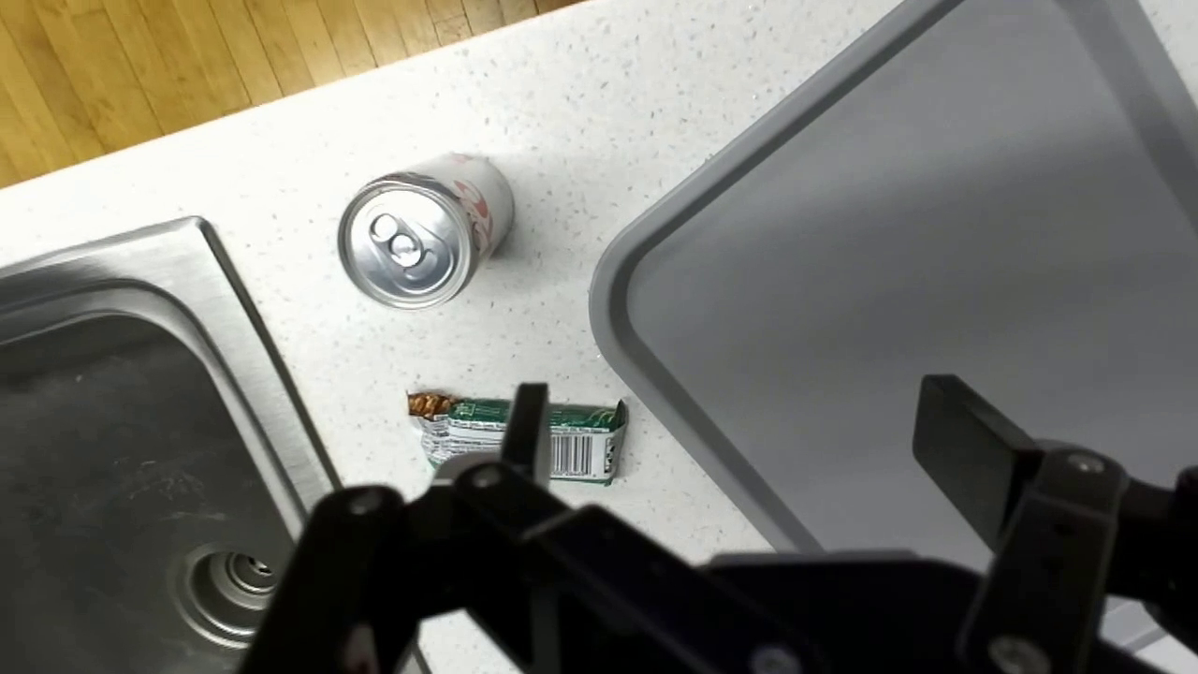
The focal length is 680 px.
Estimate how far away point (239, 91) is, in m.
1.22
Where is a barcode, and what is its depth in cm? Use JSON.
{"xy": [572, 446], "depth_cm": 39.4}
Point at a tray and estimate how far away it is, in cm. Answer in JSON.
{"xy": [933, 226], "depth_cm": 36.6}
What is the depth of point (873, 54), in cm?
32.6
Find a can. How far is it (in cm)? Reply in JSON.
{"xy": [430, 213], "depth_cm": 27.1}
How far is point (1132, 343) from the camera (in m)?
0.38
